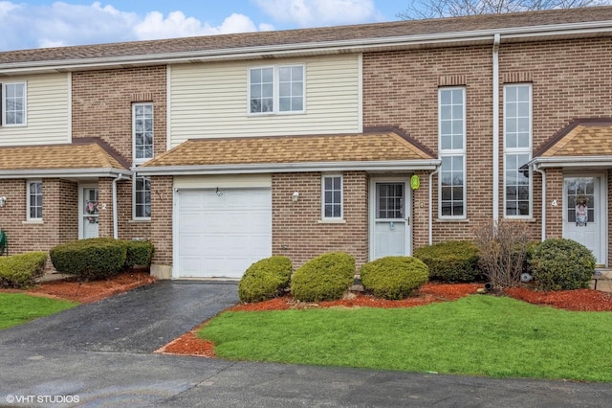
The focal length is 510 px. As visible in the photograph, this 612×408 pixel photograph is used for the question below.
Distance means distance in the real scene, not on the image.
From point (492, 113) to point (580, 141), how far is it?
7.01ft

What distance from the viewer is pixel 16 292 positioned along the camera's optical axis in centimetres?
1089

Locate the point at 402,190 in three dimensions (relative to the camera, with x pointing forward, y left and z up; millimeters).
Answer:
(13016, -2438, 352)

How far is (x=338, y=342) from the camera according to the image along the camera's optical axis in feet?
23.0

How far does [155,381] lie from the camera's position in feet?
19.0

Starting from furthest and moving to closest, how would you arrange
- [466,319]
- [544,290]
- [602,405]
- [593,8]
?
[593,8] > [544,290] > [466,319] > [602,405]

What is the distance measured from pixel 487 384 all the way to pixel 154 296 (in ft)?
25.1

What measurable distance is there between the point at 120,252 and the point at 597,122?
12.0 m

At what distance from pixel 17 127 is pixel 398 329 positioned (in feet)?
44.2

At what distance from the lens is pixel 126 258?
42.3 ft

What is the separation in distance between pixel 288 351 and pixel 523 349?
3.03 metres

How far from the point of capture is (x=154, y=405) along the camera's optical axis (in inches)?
199

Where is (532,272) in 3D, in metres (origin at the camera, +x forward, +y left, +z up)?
(10.45, -4.60, -1.39)

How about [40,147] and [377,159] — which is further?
[40,147]

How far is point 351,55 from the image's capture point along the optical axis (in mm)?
13578

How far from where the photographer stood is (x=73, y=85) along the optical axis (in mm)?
15195

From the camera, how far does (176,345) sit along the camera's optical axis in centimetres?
741

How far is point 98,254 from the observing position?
1202 cm

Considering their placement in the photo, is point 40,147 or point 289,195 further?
point 40,147

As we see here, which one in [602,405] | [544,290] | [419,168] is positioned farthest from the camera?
[419,168]

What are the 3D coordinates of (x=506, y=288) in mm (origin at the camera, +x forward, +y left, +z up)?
(10078, -3935, -1662)

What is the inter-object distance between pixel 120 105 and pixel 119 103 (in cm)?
6

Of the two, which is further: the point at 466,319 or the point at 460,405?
the point at 466,319
